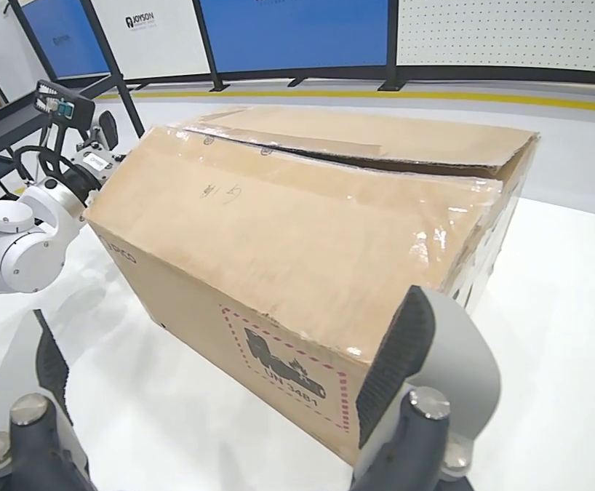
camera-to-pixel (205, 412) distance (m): 0.32
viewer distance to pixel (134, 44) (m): 3.32
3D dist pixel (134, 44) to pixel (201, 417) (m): 3.97
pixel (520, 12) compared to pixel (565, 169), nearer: pixel (565, 169)
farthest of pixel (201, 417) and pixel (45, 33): pixel (45, 33)
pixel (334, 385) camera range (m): 0.20
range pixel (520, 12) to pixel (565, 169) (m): 0.96
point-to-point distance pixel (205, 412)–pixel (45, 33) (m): 4.54
